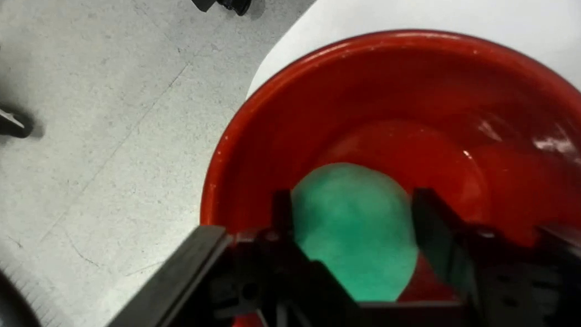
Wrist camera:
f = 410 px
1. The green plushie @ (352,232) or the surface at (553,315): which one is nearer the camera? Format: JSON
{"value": "surface at (553,315)"}
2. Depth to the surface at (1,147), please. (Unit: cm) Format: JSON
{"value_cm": 88.5}
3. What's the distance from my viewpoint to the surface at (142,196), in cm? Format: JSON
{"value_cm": 81.3}
